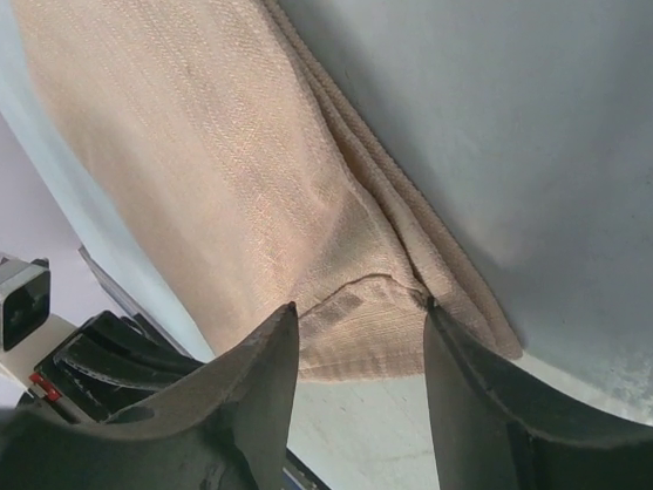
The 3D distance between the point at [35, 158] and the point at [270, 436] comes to 62.9 centimeters.
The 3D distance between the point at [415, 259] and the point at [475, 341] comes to 3.0 centimeters.
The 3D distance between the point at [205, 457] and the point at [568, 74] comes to 8.1 centimeters.
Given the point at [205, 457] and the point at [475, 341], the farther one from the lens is the point at [475, 341].
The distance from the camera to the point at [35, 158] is 62.3 centimeters.
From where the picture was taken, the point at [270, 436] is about 10.7 centimeters away.
